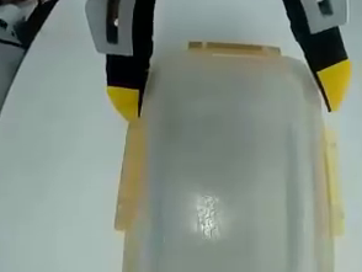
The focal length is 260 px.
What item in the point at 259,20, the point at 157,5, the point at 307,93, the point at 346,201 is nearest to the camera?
the point at 307,93

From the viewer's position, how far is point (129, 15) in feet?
0.38

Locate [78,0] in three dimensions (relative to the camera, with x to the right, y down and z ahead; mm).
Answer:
(-165, -208, 340)

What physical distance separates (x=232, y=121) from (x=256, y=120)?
0.01 meters

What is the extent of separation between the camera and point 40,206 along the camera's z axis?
20.7 cm

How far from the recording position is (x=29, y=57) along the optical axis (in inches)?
11.70

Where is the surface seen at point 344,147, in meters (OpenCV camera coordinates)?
(0.143, 0.008, 0.198)

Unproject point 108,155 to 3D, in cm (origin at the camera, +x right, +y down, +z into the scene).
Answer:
(-6.3, 1.6, 22.0)

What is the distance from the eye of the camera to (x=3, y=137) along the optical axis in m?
0.25

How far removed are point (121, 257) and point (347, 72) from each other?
20.0 centimetres

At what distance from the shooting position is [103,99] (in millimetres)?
247

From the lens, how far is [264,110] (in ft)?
0.50

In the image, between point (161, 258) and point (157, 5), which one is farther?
point (157, 5)

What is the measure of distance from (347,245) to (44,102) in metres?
0.32

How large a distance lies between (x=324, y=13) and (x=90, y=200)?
0.21 metres

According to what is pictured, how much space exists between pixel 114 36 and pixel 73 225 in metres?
0.15

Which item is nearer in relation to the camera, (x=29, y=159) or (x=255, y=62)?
(x=255, y=62)

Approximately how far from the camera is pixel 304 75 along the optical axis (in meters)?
0.16

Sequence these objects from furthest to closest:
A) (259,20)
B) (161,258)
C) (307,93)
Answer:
(259,20)
(307,93)
(161,258)

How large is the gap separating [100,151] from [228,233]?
14.0 centimetres

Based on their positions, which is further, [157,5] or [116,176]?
[157,5]

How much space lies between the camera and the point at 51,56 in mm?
289

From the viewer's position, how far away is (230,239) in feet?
0.41
